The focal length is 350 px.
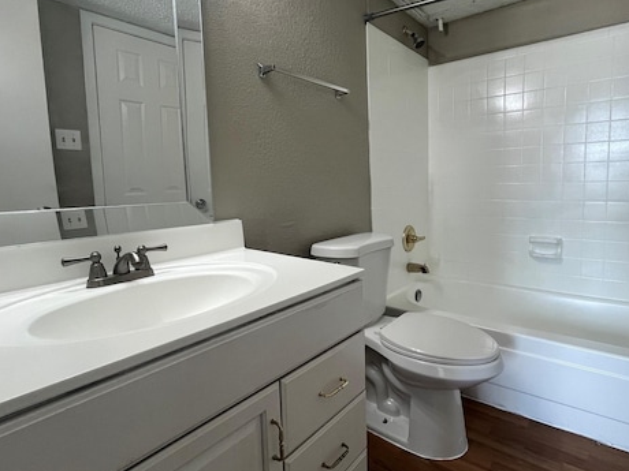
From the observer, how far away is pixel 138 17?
3.40 feet

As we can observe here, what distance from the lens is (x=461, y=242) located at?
2.29 meters

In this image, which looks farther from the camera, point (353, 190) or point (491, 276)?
point (491, 276)

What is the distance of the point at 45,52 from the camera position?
88cm

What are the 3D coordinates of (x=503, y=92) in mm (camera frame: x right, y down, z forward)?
(1201, -907, 1994)

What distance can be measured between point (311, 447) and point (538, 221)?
186cm

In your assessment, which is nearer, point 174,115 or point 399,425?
point 174,115

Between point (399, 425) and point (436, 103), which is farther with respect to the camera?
point (436, 103)

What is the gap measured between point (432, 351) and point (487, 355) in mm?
194

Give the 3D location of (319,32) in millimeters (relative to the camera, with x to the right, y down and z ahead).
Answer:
(32, -917, 1517)

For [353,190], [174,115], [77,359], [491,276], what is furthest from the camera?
[491,276]

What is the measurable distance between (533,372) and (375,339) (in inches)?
28.6

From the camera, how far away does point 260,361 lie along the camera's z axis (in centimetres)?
70

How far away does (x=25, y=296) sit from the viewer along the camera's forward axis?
0.82 metres

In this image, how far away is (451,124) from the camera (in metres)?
2.22

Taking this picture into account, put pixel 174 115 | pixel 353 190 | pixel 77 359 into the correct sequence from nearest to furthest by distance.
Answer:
pixel 77 359, pixel 174 115, pixel 353 190

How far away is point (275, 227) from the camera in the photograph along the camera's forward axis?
142 cm

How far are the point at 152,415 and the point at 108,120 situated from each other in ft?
2.56

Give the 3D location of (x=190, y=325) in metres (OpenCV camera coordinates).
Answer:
(-0.20, 0.15, 0.61)

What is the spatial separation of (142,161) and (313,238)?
751 millimetres

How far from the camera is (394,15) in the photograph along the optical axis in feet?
6.30

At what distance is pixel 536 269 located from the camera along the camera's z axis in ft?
6.56

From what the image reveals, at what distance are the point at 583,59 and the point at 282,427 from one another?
2281 mm
